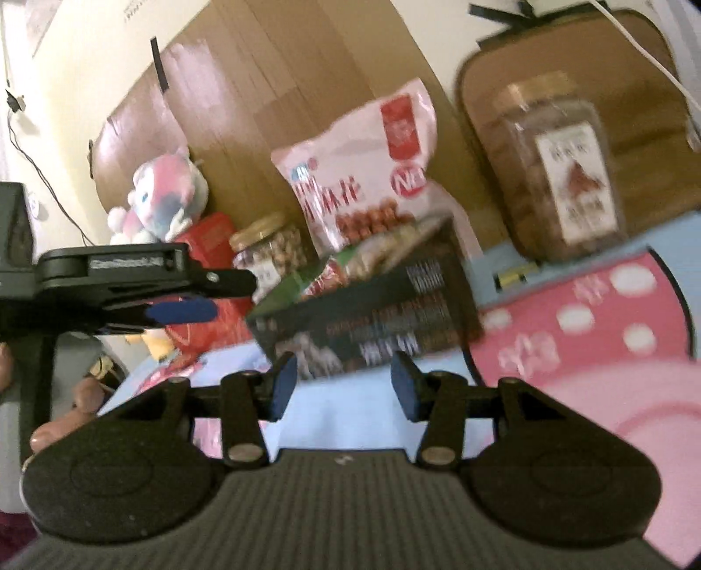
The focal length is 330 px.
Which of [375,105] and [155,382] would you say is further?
[155,382]

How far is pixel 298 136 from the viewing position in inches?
17.13

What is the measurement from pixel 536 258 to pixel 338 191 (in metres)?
0.242

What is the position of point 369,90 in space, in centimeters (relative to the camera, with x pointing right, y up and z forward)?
(3.4, 25.4, 37.7)

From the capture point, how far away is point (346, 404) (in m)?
0.245

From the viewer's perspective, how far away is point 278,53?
1.234 feet

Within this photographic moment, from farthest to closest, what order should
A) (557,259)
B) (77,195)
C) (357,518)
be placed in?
(77,195) → (557,259) → (357,518)

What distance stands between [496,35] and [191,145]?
1.665 feet

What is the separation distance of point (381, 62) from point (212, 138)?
0.297 m

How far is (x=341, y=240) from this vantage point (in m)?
0.407

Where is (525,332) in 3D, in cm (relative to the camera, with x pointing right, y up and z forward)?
(13.5, -3.7, 21.2)

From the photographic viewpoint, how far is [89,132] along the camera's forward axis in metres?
0.543

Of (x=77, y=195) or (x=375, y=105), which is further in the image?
(x=77, y=195)

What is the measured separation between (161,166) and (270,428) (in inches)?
17.08

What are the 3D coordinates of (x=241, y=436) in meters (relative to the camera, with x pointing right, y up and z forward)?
(-0.022, -0.033, 0.062)

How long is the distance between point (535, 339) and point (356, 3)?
443mm

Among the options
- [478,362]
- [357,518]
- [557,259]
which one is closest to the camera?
[357,518]

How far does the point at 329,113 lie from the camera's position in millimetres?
407

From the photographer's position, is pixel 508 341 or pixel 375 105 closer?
pixel 508 341

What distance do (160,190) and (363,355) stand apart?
0.396m

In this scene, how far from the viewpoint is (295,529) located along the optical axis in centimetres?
3.8

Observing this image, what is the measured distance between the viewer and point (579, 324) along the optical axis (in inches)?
7.28

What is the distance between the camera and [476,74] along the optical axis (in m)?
0.316
